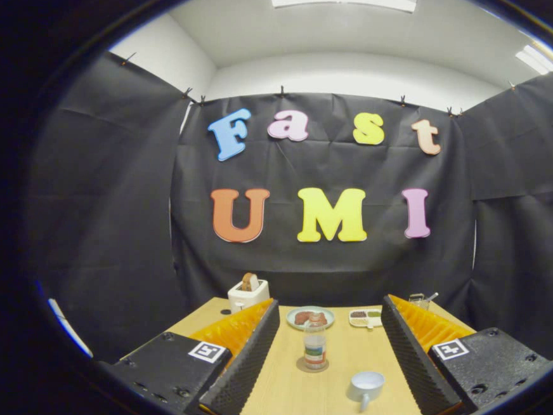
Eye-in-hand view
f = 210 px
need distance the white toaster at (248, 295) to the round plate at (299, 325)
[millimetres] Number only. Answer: 237
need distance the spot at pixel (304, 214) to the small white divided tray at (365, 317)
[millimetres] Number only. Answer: 611
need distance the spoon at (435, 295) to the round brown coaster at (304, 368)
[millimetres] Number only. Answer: 627
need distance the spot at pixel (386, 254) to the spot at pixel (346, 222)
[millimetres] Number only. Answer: 277
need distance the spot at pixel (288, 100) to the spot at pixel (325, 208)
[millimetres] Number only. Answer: 799
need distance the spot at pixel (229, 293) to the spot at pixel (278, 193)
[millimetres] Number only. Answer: 587
